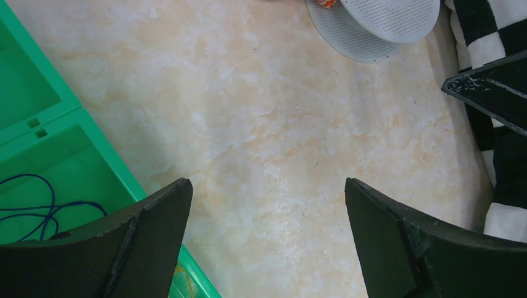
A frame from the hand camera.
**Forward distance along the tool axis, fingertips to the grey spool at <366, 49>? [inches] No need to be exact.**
13 in

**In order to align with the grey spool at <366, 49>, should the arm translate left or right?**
Right

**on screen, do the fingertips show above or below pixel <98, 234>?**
Above

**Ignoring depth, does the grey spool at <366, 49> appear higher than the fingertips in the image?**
Yes

